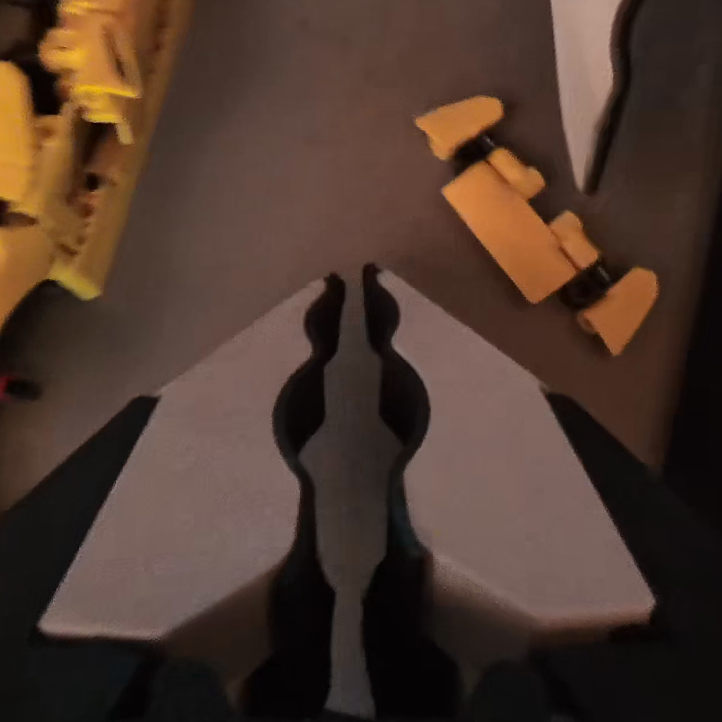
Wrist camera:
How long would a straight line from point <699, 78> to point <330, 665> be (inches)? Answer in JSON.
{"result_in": 7.6}
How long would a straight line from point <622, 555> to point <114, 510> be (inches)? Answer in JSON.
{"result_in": 2.4}
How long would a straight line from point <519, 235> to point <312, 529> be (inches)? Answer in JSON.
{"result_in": 4.6}
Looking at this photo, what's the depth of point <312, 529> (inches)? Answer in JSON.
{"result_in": 3.0}
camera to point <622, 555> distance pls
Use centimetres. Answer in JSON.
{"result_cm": 7.2}
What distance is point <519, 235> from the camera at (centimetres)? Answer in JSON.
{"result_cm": 16.7}
